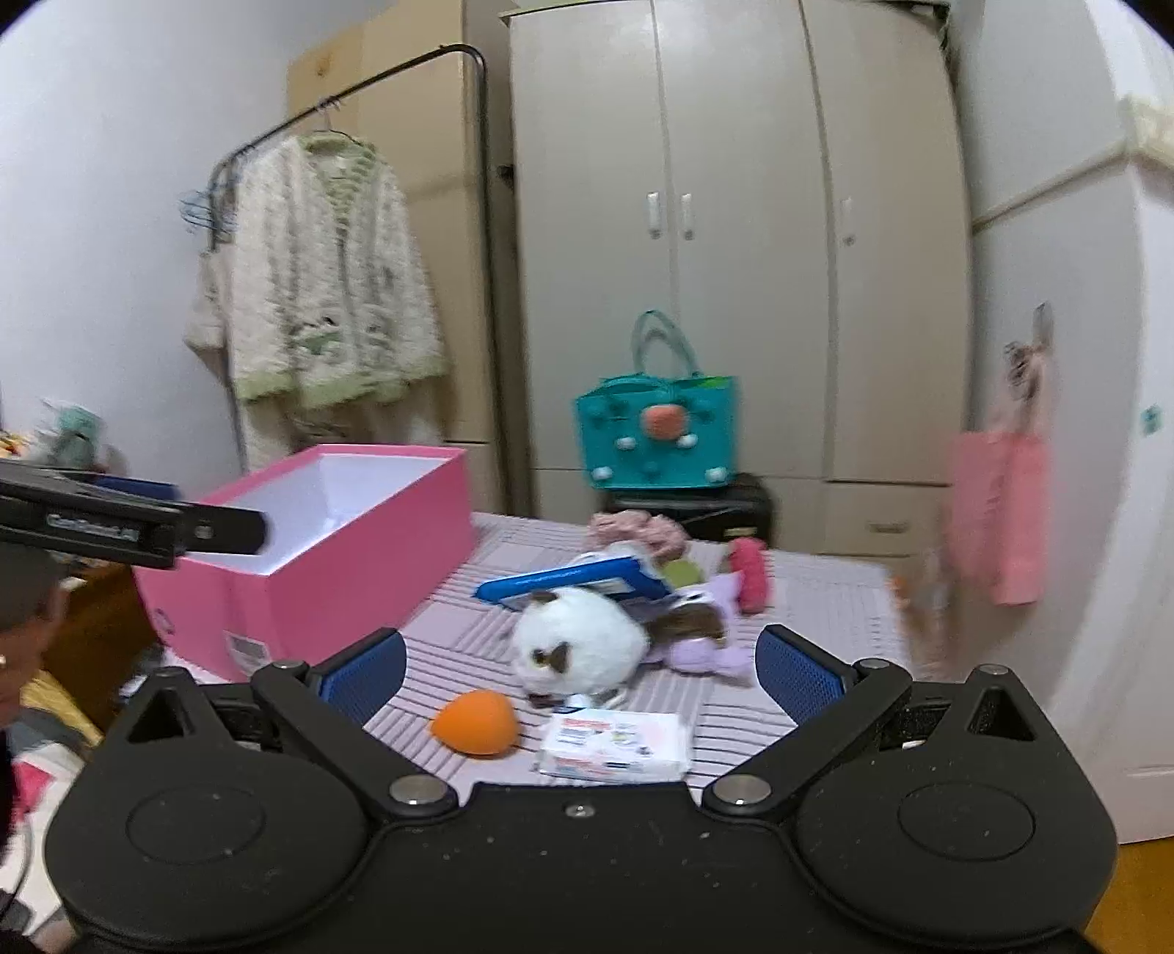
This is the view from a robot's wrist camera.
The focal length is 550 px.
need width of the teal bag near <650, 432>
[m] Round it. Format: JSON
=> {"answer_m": 0.31}
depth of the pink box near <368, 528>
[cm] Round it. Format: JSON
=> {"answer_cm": 40}
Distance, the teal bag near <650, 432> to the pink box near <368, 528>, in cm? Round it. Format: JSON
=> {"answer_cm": 71}
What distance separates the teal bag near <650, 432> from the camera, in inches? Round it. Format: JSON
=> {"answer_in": 40}
